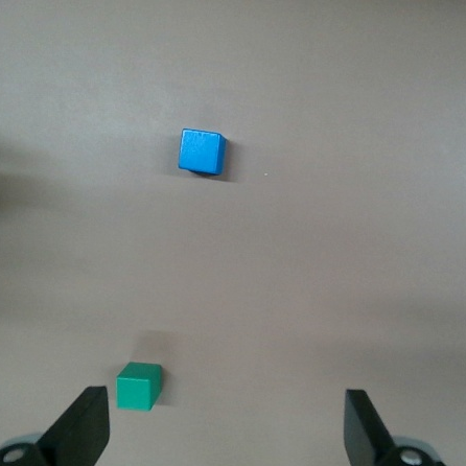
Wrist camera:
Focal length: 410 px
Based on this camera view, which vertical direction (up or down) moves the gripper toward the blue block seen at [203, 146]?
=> Up.
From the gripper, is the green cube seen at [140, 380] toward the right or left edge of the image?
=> Left.
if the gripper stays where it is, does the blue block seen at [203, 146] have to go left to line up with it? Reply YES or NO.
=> NO.
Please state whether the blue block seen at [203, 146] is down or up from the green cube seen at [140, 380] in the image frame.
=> Up.
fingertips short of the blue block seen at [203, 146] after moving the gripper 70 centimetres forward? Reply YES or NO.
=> NO.
